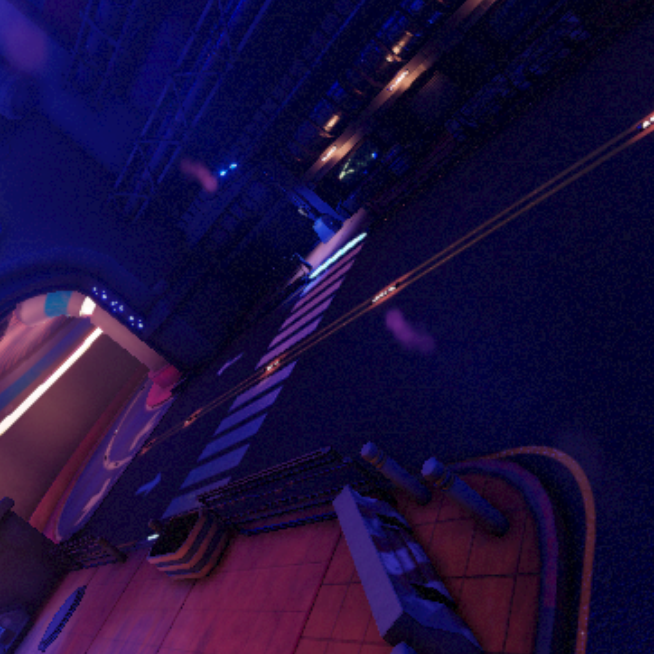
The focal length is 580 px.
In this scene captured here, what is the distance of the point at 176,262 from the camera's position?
34397mm

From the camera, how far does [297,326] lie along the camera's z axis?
22153 millimetres

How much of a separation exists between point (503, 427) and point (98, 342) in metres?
71.0

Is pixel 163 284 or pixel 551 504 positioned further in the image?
pixel 163 284

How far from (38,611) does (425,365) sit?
21.4 meters

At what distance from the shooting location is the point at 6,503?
25109 millimetres

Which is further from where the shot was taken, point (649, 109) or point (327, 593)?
point (649, 109)

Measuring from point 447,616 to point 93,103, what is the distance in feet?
111

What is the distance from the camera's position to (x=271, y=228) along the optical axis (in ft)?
103

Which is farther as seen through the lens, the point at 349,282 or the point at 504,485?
the point at 349,282

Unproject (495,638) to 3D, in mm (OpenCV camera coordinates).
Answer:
(1503, 2756, 5854)

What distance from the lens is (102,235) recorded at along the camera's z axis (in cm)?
3228

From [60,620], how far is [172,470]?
5.69m

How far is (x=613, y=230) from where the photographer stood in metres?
8.96

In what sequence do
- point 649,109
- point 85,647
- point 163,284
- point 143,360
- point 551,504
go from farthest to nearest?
point 143,360 > point 163,284 > point 85,647 > point 649,109 > point 551,504

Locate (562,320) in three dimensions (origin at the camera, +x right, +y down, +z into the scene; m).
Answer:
(3.32, -0.16, 8.52)

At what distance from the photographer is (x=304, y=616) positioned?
28.3 ft

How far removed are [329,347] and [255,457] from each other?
362 cm

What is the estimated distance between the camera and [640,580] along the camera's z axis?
5318 mm

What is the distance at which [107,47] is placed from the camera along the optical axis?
96.4 ft

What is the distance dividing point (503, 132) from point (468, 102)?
7.39ft

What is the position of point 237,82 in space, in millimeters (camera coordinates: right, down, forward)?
(-4114, -11276, 24921)

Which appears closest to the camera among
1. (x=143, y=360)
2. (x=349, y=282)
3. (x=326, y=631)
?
(x=326, y=631)
